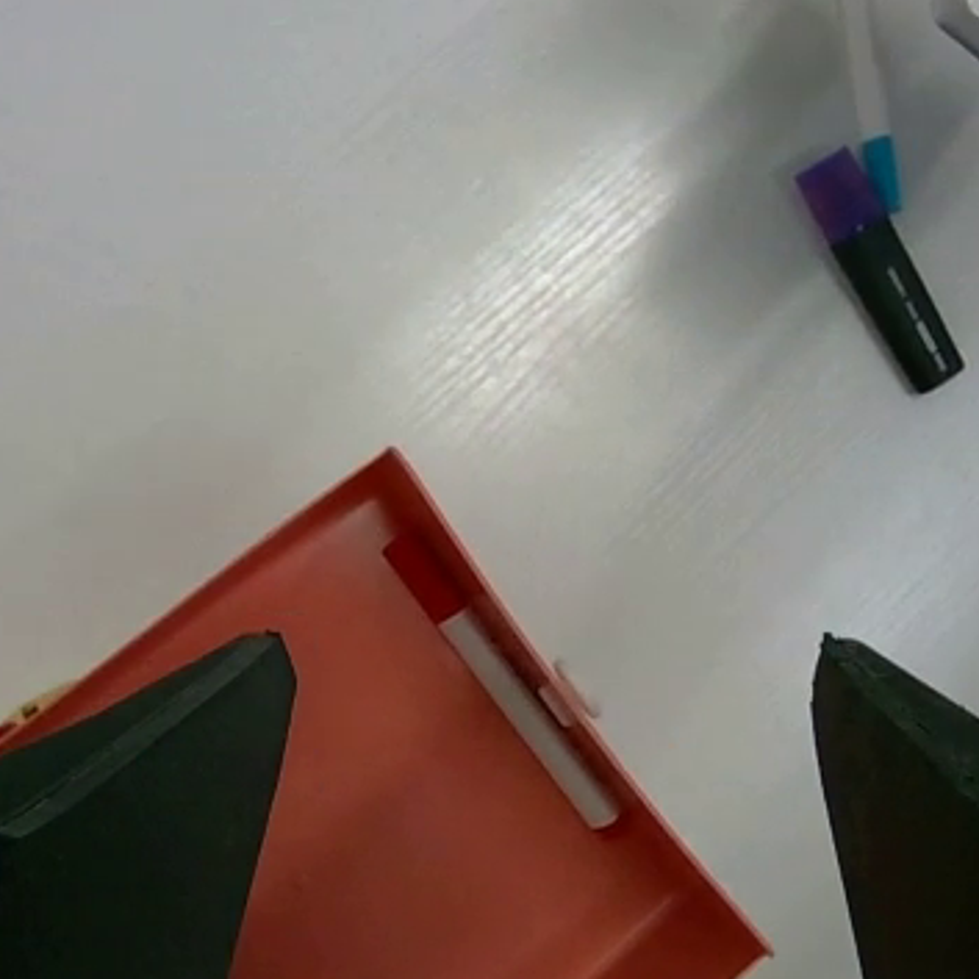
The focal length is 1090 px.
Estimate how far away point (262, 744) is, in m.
0.14
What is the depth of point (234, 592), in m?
0.33
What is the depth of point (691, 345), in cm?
43.9
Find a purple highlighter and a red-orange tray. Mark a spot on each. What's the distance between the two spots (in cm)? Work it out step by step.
Purple highlighter: at (847, 209), depth ~ 43.7 cm
Red-orange tray: at (464, 958), depth ~ 35.2 cm
Gap in the image plane ~ 30.4 cm
Depth gap = 43.7 - 35.2 = 8.5 cm
Straight-line distance = sqrt(gap in the image plane**2 + depth gap**2) = sqrt(30.4**2 + 8.5**2) = 31.6 cm
